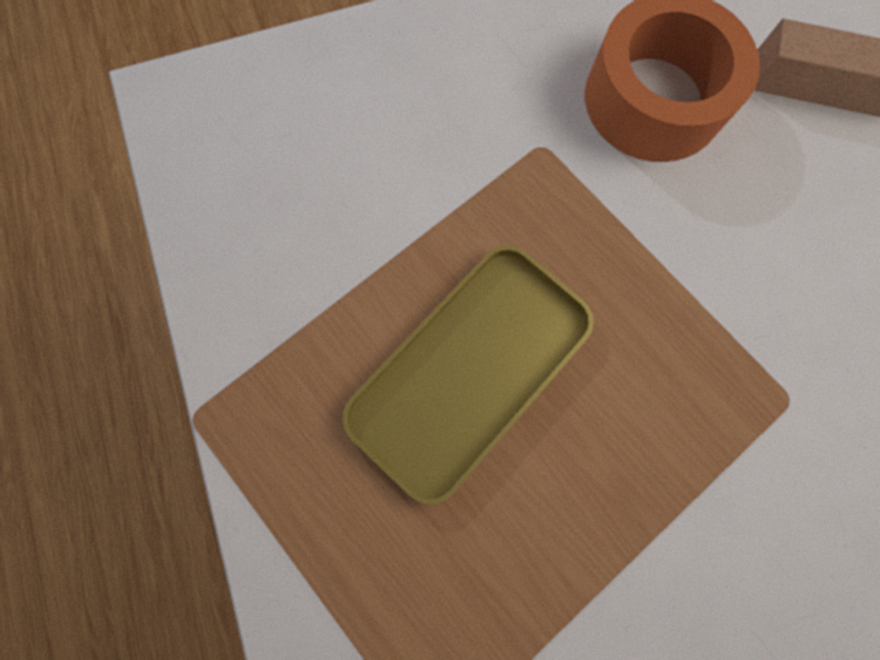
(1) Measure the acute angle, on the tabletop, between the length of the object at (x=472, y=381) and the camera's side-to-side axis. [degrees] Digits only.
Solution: 48
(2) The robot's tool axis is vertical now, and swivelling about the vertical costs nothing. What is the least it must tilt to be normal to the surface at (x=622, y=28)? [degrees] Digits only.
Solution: 0
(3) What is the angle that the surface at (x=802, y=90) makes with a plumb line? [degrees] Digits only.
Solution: 0
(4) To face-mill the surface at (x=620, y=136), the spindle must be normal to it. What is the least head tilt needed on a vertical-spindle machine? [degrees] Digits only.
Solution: 90
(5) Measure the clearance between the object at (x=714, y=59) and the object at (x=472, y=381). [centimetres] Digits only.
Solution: 12.0
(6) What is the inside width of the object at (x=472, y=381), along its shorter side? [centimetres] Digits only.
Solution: 8.6
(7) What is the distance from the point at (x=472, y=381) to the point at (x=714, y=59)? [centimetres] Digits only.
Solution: 30.6
